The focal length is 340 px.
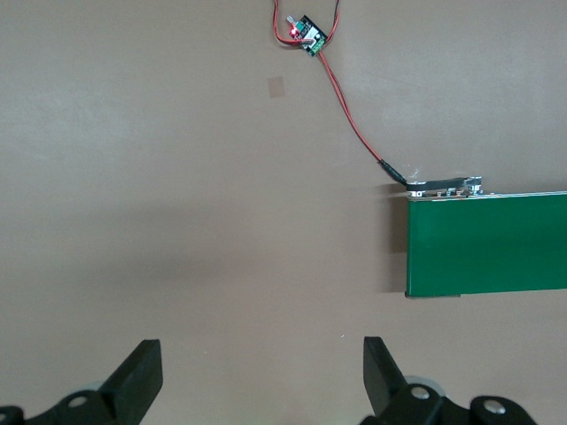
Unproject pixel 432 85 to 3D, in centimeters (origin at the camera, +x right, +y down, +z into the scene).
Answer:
(22.6, -20.2, 52.7)

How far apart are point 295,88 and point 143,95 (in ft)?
0.777

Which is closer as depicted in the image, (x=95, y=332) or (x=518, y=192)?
(x=518, y=192)

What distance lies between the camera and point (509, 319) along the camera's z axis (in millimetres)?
604

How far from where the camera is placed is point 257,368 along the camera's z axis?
2.050 ft

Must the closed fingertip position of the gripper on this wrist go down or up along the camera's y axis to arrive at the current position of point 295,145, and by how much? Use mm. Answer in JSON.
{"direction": "up", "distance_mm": 174}

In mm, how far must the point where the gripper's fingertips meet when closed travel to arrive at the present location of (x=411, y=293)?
417

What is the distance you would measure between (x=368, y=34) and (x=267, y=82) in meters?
0.167

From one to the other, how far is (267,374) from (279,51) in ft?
1.811

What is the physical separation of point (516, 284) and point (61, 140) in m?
0.742

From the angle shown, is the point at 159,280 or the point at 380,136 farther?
the point at 159,280

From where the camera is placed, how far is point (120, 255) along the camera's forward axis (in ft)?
1.907

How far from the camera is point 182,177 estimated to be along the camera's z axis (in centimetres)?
55.6

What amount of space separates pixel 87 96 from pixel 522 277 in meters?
0.721

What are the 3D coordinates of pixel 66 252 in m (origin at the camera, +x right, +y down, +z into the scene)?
(-0.375, 0.062, 0.580)

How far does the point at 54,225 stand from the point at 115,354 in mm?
254

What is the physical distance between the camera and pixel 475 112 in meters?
0.535

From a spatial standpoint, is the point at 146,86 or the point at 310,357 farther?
the point at 310,357

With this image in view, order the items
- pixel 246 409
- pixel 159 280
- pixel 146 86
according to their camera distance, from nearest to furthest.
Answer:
pixel 146 86 < pixel 159 280 < pixel 246 409

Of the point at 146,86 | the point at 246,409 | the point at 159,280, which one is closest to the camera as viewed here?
the point at 146,86

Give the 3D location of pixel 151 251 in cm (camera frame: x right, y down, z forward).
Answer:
(-22.9, 6.0, 58.0)

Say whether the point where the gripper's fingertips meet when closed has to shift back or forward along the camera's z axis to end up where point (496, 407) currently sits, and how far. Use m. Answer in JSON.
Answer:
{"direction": "back", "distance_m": 0.070}

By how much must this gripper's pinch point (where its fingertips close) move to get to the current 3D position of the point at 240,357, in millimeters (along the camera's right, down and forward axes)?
(-73, 193, 456)

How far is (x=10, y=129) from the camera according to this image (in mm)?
540

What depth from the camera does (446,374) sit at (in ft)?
2.054

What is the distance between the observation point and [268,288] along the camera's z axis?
0.593m

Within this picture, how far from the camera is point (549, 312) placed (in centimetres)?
60.1
